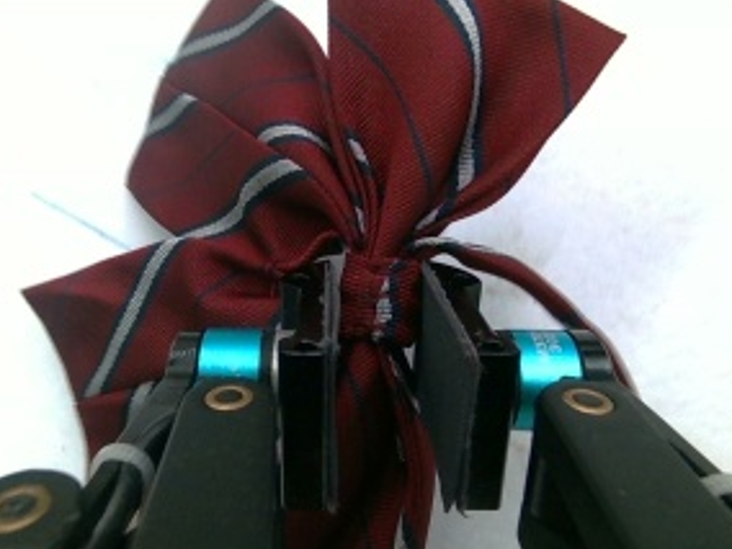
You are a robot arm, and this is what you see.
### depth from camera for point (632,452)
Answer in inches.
2.5 inches.

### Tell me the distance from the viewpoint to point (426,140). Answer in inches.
3.6 inches.

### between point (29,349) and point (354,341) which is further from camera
Point (29,349).

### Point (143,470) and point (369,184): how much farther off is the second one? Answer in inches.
1.4 inches.

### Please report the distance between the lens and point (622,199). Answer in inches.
5.9 inches.

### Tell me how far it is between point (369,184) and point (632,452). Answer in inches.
2.2 inches.

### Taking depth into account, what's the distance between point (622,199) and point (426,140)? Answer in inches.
3.2 inches.

